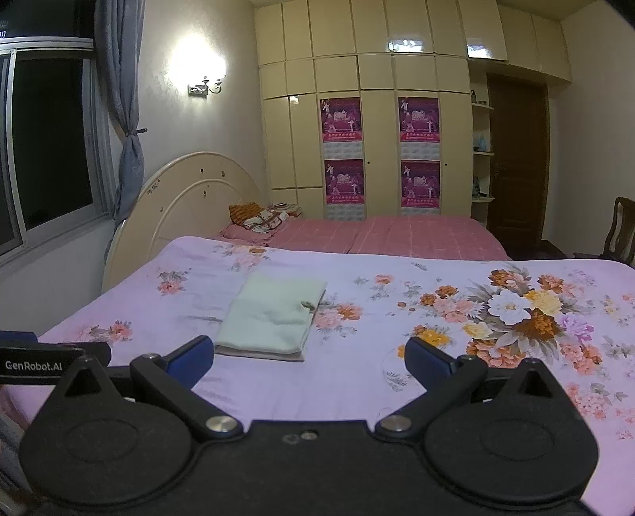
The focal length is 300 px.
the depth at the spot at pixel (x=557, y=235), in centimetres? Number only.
269.6

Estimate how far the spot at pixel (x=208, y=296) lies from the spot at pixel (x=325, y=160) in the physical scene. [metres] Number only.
2.417

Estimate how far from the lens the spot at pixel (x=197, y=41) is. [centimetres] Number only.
158.9

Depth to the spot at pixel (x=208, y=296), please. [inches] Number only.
29.5

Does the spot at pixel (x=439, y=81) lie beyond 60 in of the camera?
Yes

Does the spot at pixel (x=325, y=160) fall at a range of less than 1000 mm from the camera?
No

